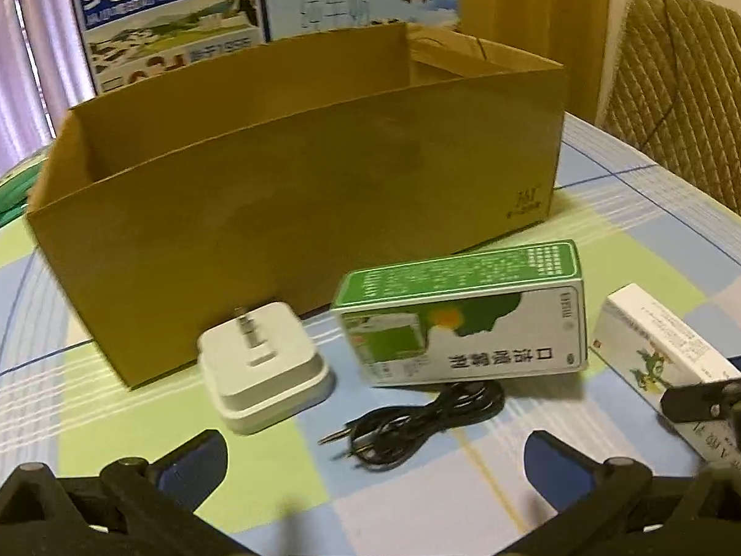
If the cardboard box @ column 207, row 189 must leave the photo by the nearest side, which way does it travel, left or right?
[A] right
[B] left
[B]
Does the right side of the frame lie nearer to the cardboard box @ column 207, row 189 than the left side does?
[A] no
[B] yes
[A]
